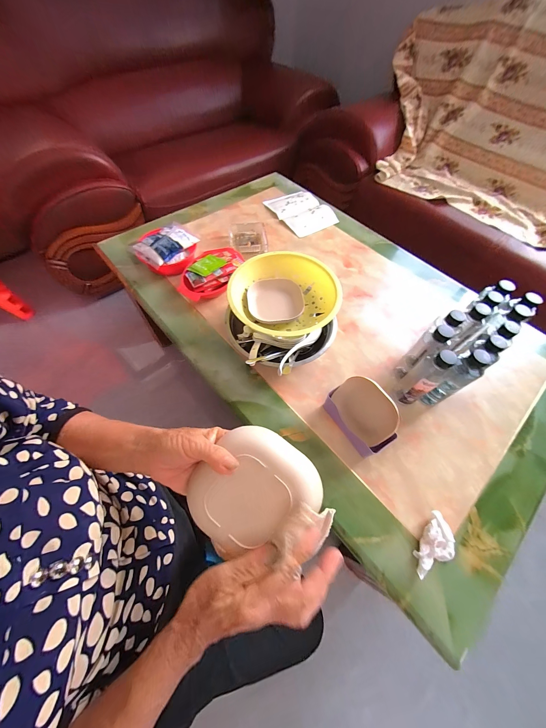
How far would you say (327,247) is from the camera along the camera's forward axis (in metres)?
0.86

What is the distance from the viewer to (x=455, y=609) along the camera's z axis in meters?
0.42

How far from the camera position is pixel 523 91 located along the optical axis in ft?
3.86

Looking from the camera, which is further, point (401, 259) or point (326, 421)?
point (401, 259)

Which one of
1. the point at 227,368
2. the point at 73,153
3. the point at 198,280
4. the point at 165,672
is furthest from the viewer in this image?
the point at 73,153

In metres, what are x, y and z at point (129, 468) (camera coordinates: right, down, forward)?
(-0.161, 0.117, 0.288)

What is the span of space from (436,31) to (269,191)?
128.9 cm

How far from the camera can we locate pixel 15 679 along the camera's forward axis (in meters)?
0.17

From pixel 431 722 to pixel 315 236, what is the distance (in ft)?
4.79

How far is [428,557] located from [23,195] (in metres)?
1.99

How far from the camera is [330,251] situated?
0.85 metres

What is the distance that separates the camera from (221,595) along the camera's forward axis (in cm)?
22.2

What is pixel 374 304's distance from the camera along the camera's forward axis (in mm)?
748

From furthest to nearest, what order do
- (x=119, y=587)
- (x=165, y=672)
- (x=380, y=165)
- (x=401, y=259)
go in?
1. (x=380, y=165)
2. (x=401, y=259)
3. (x=119, y=587)
4. (x=165, y=672)

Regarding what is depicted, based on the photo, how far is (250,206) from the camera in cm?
98.1

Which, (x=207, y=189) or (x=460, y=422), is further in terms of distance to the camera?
(x=207, y=189)

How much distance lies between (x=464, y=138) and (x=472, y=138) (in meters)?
0.04

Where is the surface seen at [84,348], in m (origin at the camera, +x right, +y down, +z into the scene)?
(-0.999, -0.080, 1.363)

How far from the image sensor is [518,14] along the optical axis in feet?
3.50

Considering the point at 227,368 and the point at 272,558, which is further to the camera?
the point at 227,368

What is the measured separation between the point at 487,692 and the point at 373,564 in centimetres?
75.5

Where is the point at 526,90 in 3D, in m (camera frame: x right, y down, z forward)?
(1.155, -1.249, 1.174)

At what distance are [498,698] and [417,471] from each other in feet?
2.58
